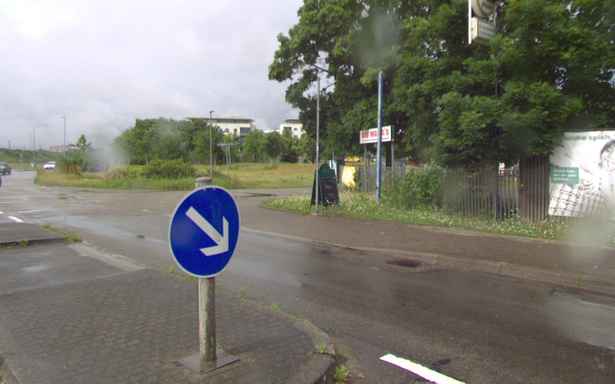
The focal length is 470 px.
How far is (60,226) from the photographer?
12.0 metres

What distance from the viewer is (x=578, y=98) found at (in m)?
8.84

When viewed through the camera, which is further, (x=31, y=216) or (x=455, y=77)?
(x=31, y=216)

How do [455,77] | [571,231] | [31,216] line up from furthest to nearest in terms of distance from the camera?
[31,216] > [455,77] > [571,231]

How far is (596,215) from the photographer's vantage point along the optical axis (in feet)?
28.9

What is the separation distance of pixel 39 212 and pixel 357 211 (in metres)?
10.9

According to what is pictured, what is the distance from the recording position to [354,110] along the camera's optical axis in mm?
18225

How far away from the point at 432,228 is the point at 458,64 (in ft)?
12.1

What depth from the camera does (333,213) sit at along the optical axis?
1208 cm

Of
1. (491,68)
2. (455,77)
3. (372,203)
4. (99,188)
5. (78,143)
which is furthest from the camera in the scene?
(78,143)

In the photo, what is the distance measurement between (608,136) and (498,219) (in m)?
2.90

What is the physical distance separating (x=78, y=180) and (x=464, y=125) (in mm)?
39728

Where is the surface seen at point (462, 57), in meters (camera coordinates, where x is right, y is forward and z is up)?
(3.57, 10.40, 3.00)

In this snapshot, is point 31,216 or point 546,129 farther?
point 31,216

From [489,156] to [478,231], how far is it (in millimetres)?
1799

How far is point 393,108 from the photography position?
1530 centimetres

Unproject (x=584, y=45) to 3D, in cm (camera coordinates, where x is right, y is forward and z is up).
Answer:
(534, 859, 274)

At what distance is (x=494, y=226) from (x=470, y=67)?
3259mm

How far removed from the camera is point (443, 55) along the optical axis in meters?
11.0

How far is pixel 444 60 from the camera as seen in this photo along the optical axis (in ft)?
34.2

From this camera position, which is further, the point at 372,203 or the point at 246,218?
the point at 372,203

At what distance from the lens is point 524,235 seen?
27.3 ft

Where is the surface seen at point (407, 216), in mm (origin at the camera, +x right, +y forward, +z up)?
(2384, 11126, -555)
